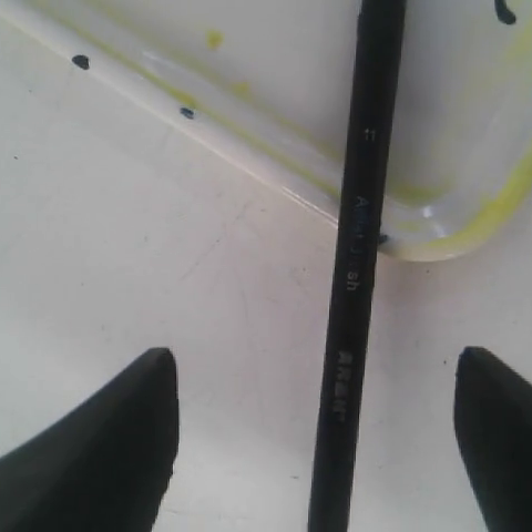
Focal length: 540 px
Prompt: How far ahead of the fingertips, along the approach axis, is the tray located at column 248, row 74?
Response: About 7.7 cm.

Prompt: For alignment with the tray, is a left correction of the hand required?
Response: yes

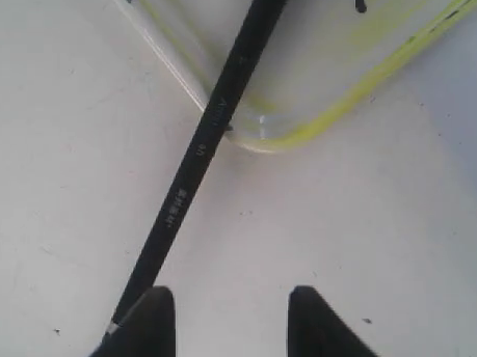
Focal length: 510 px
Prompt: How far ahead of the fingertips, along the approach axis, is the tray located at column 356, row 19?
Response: About 14.3 cm.

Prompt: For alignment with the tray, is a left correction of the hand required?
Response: no

